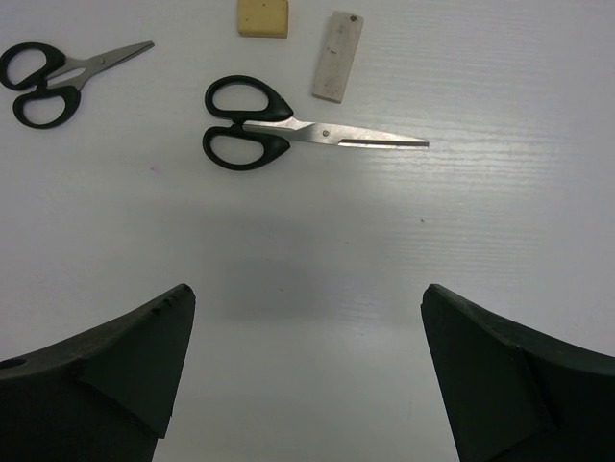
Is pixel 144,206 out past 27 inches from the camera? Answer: Nope.
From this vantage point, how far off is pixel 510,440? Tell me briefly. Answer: 3.3 inches from the camera.
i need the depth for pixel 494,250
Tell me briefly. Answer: It's about 10.6 inches away.
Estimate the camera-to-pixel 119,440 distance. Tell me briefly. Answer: That's 3.6 inches.
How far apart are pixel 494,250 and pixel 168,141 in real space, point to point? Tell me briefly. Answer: About 9.8 inches apart.
